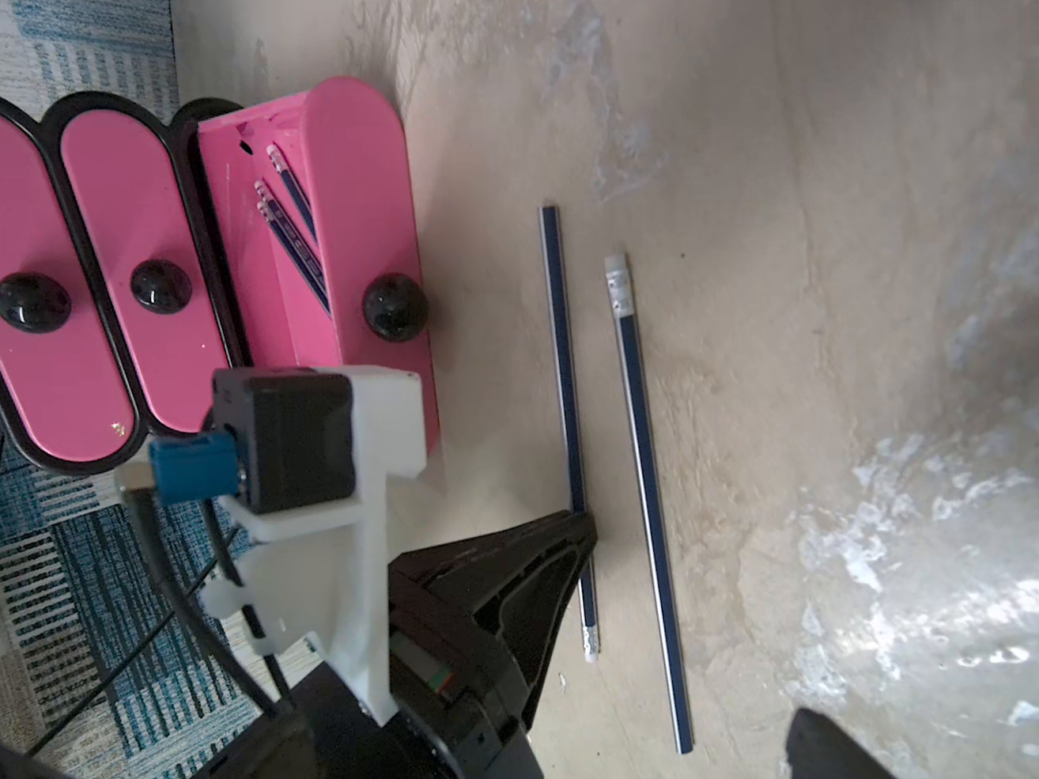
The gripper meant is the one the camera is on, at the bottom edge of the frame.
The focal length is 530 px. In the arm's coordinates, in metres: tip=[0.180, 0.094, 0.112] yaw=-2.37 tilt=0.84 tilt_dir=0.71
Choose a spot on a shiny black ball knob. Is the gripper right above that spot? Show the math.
Shiny black ball knob: at (34, 303)
Where the gripper would land: (812, 528)
Error right in the picture ≈ -0.355 m
Error up in the picture ≈ 0.031 m
Picture right, in the arm's axes = (cos(yaw), sin(yaw)) = (cos(-2.37), sin(-2.37)) = (-0.717, -0.697)
Picture up, in the arm's axes = (-sin(yaw), cos(yaw)) = (0.697, -0.717)
Move = error right × picture right + error up × picture up = -0.355 × (-0.717, -0.697) + 0.031 × (0.697, -0.717) = (0.276, 0.225) m
Target = tip + move = (0.180, 0.094) + (0.276, 0.225) = (0.456, 0.319) m
Length of the move = √(0.276² + 0.225²) = 0.356 m
Lined up (within 0.02 m)? 0.356 ≥ 0.02, so no
